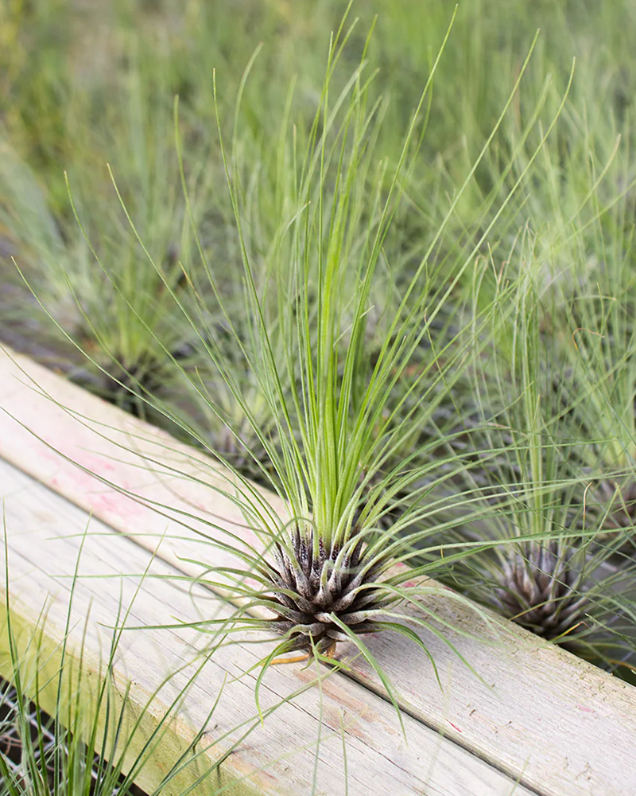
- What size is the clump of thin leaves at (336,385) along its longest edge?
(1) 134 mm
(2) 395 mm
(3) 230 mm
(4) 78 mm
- 3
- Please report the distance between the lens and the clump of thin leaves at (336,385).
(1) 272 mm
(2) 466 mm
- 2
